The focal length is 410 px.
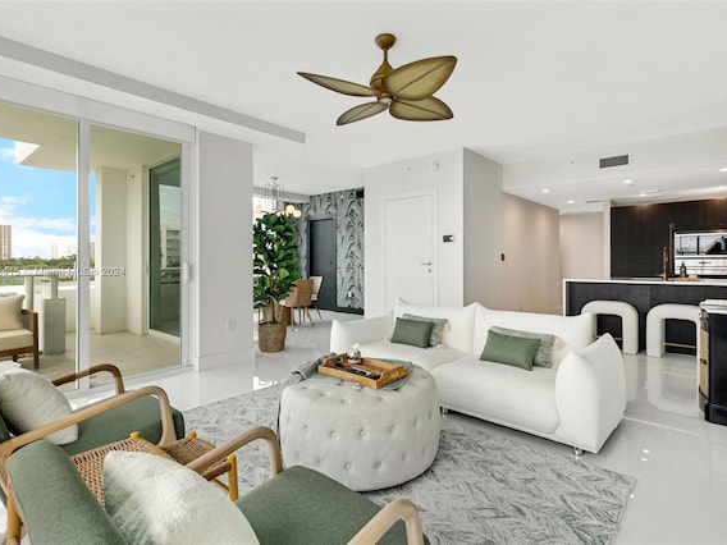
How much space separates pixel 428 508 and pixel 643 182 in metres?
5.94

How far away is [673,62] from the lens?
3.29 meters

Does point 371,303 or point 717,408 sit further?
point 371,303

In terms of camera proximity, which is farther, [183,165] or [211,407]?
[183,165]

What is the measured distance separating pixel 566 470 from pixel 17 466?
8.49ft

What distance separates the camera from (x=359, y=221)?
361 inches

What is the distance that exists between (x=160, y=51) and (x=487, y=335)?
3594 mm

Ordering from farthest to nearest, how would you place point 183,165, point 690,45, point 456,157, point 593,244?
1. point 593,244
2. point 456,157
3. point 183,165
4. point 690,45

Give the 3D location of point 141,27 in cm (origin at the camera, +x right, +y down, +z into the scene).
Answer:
(-156, -172, 289)

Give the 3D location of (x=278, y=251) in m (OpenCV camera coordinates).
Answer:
(-1.23, -0.31, 5.91)

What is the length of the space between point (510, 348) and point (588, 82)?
2541mm

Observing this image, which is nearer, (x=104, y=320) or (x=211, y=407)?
(x=211, y=407)

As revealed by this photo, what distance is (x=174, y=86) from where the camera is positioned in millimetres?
3863

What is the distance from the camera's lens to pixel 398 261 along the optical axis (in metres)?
6.54

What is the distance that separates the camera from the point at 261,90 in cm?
389

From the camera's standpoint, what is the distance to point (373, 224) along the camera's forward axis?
22.6 ft

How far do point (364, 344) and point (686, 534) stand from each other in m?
2.69

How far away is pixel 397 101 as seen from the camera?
9.71ft

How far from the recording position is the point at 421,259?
20.5 ft

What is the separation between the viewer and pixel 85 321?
3.98 metres

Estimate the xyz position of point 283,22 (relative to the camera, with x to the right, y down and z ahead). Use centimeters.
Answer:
(-55, -172, 280)

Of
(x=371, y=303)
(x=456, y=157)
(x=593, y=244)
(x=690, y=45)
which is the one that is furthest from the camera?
(x=593, y=244)

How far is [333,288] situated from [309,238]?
1.53m
